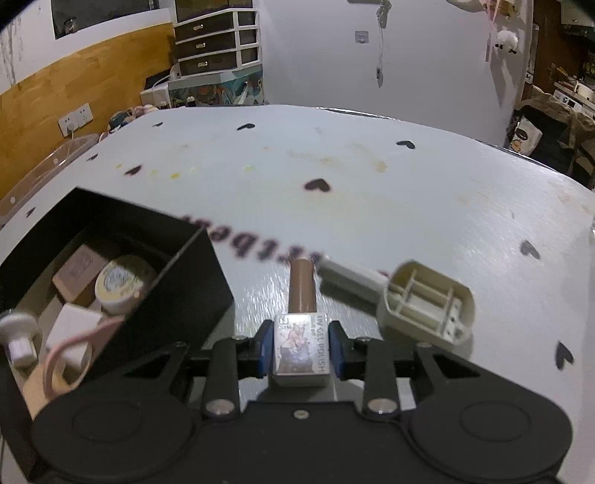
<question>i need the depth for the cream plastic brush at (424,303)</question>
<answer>It's 16.8 cm away.</answer>
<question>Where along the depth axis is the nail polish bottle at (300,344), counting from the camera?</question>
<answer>It's roughly 12.0 cm from the lens.</answer>
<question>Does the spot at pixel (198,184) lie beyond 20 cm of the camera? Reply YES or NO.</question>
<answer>YES</answer>
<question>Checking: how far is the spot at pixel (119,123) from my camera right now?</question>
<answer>Estimated at 86.3 cm.</answer>
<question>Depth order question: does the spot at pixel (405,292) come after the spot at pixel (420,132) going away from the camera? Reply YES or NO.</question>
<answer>NO</answer>
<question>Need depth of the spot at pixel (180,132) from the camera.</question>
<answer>43.7 cm.</answer>
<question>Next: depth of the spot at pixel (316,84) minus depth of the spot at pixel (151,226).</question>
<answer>Something like 88.1 cm.</answer>
